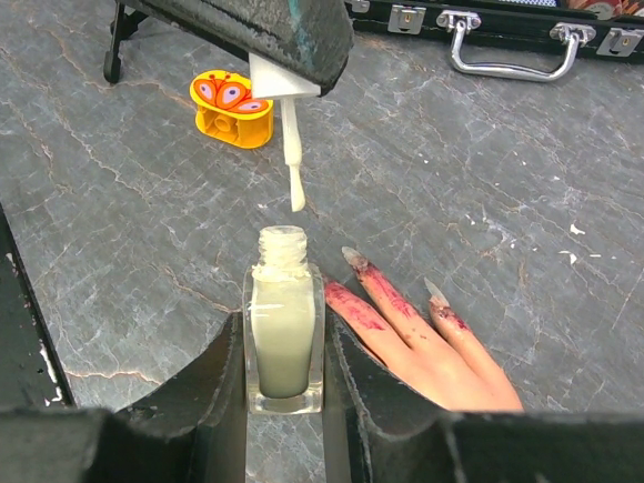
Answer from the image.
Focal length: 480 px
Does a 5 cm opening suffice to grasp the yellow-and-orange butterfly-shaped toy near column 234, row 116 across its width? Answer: no
